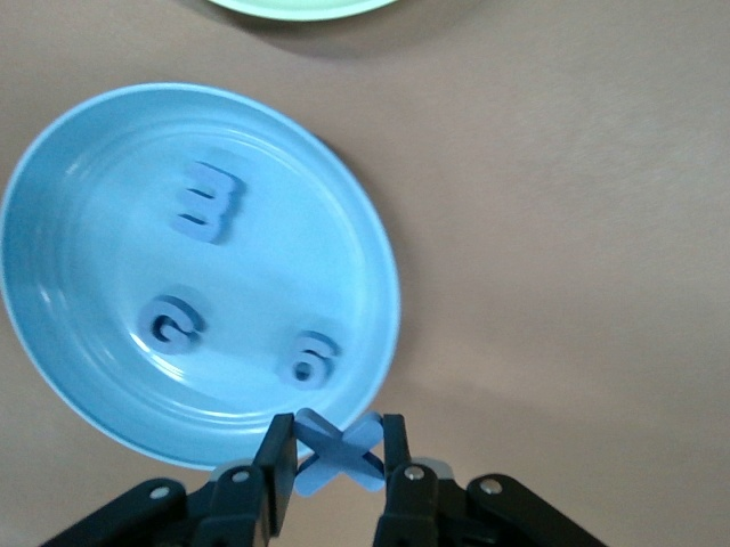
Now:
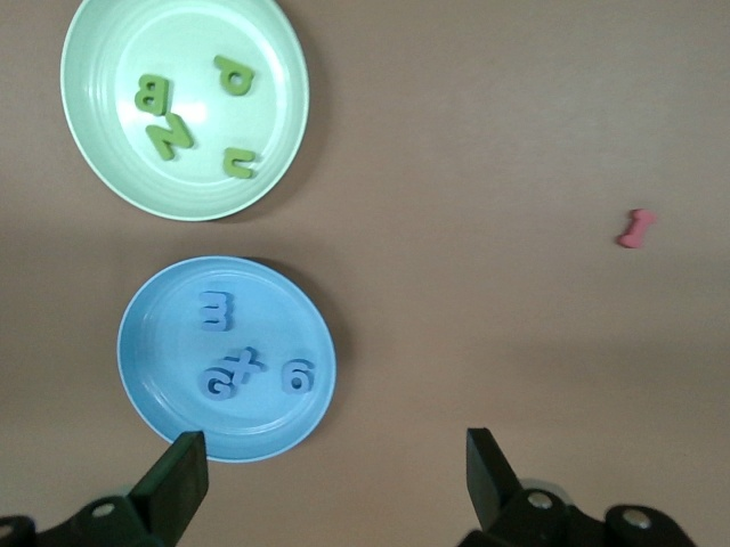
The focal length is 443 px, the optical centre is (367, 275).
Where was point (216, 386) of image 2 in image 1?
[165, 330]
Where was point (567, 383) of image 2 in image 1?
[718, 510]
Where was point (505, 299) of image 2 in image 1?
[696, 355]
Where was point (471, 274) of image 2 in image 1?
[664, 296]
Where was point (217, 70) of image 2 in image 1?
out of view
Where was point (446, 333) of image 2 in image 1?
[575, 374]
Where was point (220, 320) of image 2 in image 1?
[209, 223]
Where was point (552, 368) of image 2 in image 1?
[708, 481]
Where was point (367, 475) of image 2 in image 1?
[356, 531]
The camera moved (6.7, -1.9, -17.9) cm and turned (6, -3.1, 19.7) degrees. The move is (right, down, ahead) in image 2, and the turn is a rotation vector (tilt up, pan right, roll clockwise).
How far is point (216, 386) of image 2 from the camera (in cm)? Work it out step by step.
Match in image 1: (165, 330)
Lens distortion: small
Without the rotation = (165, 330) rotated by (-6, 3.1, -19.7) degrees = (226, 437)
Shift in y = 437 - 386 = 51 px
Pixels from centre = 437 - 275 = 162 px
Depth = (focal length * move down - pixels from centre * move ahead) / shift = (443 * (-1.9) - 162 * (-17.9)) / 51 = (-841.7 - (-2899.8)) / 51 = 2058.1 / 51 = 40.4 cm
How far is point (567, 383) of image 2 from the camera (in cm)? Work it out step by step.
Match in image 1: (718, 510)
Lens distortion: small
Without the rotation = (718, 510) rotated by (-6, 3.1, -19.7) degrees = (852, 432)
Shift in x = 852 - 567 = 285 px
Pixels from centre = 852 - 367 = 485 px
Depth = (focal length * move right - pixels from centre * move ahead) / shift = (443 * 6.7 - 485 * (-17.9)) / 285 = (2968.1 - (-8681.5)) / 285 = 11649.6 / 285 = 40.9 cm
